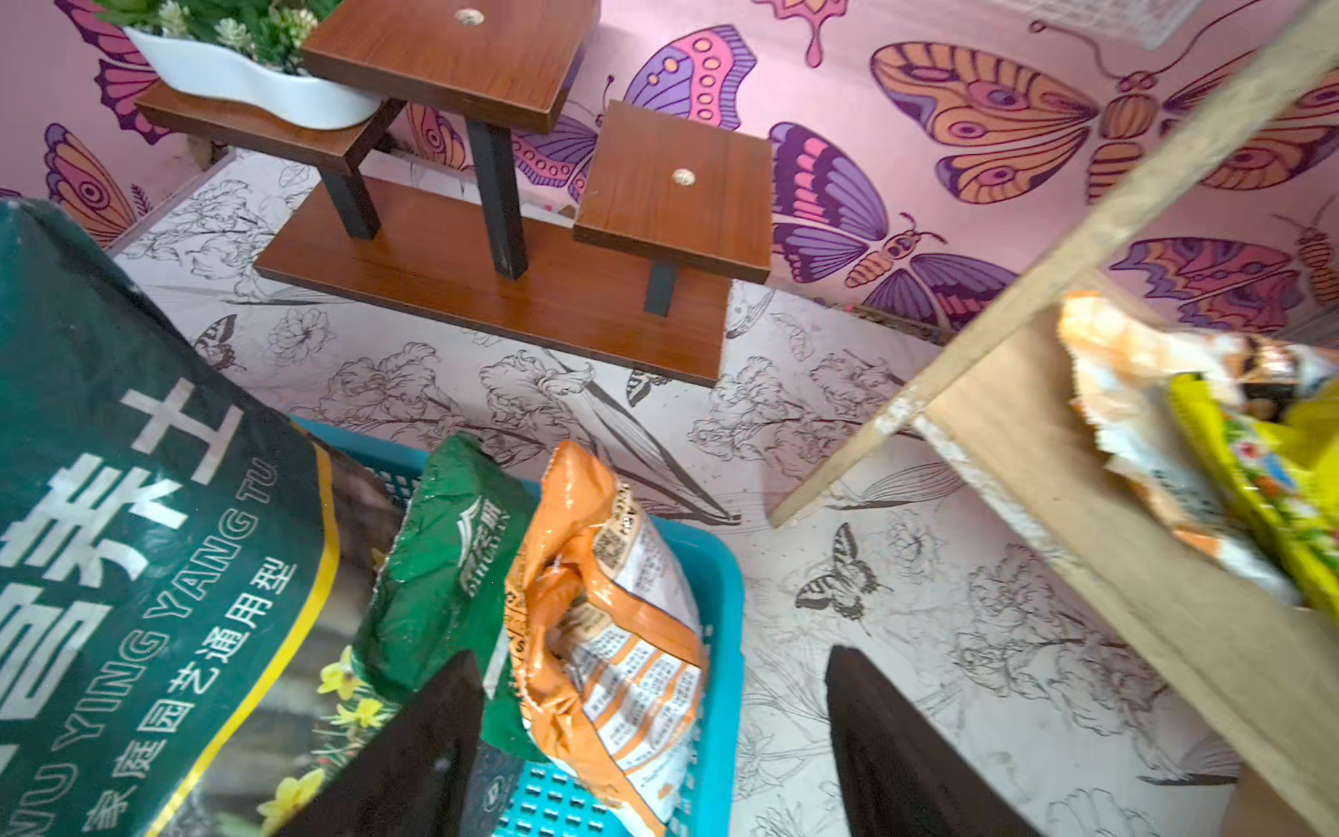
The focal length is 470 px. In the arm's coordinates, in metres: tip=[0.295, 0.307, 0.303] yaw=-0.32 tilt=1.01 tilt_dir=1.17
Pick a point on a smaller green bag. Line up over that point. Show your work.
Smaller green bag: at (434, 614)
Where the gripper would land: (619, 700)
Gap right in the picture: about -0.085 m
Gap up in the picture: about 0.029 m
Picture right, in the arm's axes = (cos(yaw), sin(yaw)) = (cos(-0.32), sin(-0.32)) = (0.949, -0.315)
Picture up, in the arm's axes = (-sin(yaw), cos(yaw)) = (0.315, 0.949)
Move = gap right * picture right + gap up * picture up = -0.085 * (0.949, -0.315) + 0.029 * (0.315, 0.949) = (-0.072, 0.054) m
Target = tip + move = (0.295, 0.307) + (-0.072, 0.054) = (0.223, 0.361) m
Length of the move = sqrt((-0.072)^2 + 0.054^2) = 0.090 m
Already lined up (within 0.02 m)? 0.090 >= 0.02, so no
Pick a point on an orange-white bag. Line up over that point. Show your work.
Orange-white bag: at (602, 608)
Where the gripper would land: (619, 700)
Gap right in the picture: about -0.011 m
Gap up in the picture: about 0.033 m
Picture right, in the arm's axes = (cos(yaw), sin(yaw)) = (cos(-0.32), sin(-0.32)) = (0.949, -0.315)
Picture up, in the arm's axes = (-sin(yaw), cos(yaw)) = (0.315, 0.949)
Move = gap right * picture right + gap up * picture up = -0.011 * (0.949, -0.315) + 0.033 * (0.315, 0.949) = (0.000, 0.035) m
Target = tip + move = (0.295, 0.307) + (0.000, 0.035) = (0.295, 0.342) m
Length of the move = sqrt(0.000^2 + 0.035^2) = 0.035 m
Already lined up (within 0.02 m)? 0.035 >= 0.02, so no
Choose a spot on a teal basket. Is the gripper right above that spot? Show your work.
Teal basket: at (555, 809)
Where the gripper would land: (619, 700)
Gap right in the picture: about -0.032 m
Gap up in the picture: about -0.057 m
Picture right, in the arm's axes = (cos(yaw), sin(yaw)) = (cos(-0.32), sin(-0.32)) = (0.949, -0.315)
Picture up, in the arm's axes = (-sin(yaw), cos(yaw)) = (0.315, 0.949)
Move = gap right * picture right + gap up * picture up = -0.032 * (0.949, -0.315) + (-0.057) * (0.315, 0.949) = (-0.048, -0.044) m
Target = tip + move = (0.295, 0.307) + (-0.048, -0.044) = (0.247, 0.263) m
Length of the move = sqrt((-0.048)^2 + (-0.044)^2) = 0.065 m
Lined up (within 0.02 m)? 0.065 >= 0.02, so no
